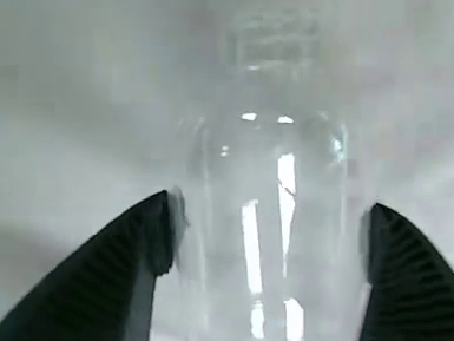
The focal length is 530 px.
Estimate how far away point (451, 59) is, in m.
0.120
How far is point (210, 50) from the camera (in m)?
0.120
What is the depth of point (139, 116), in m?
0.126
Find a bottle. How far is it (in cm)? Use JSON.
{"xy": [257, 189], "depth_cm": 13.4}
